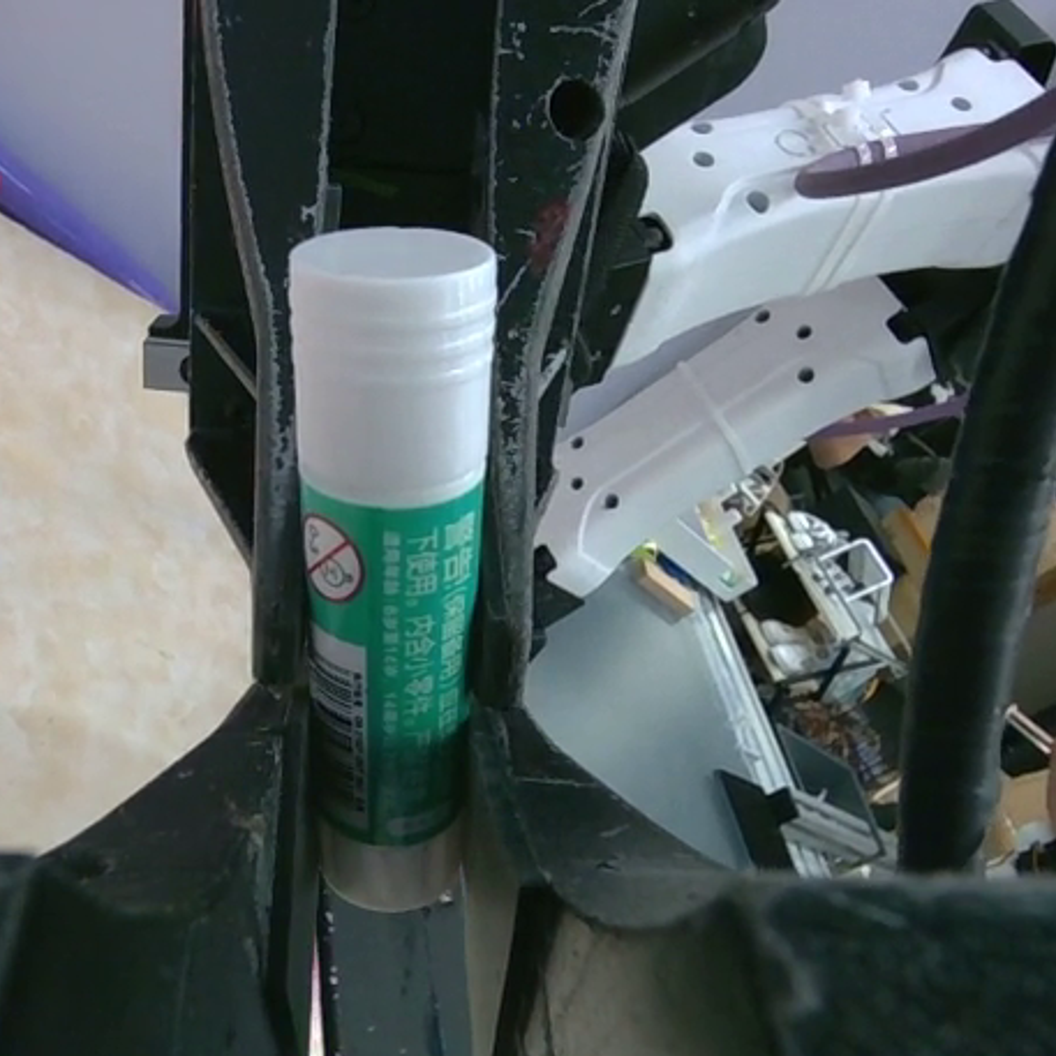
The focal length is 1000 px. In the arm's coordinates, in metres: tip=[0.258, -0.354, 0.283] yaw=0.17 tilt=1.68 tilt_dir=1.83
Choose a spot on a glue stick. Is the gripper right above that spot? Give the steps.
Glue stick: at (389, 283)
Where the gripper would land: (388, 684)
Error right in the picture ≈ -0.045 m
Error up in the picture ≈ -0.017 m, after correcting for the viewing angle (in raw pixels, the point is above the landing spot)
Picture right, in the arm's axes = (cos(yaw), sin(yaw)) = (cos(0.17), sin(0.17)) = (0.986, 0.169)
Picture up, in the arm's axes = (-sin(yaw), cos(yaw)) = (-0.169, 0.986)
Move = error right · picture right + error up · picture up = -0.045 · (0.986, 0.169) + (-0.017) · (-0.169, 0.986) = (-0.041, -0.024) m
New position = tip + move = (0.258, -0.354) + (-0.041, -0.024) = (0.217, -0.378) m
Distance to move = √((-0.041)² + (-0.024)²) = 0.048 m
Lined up (within 0.02 m)? 0.048 ≥ 0.02, so no
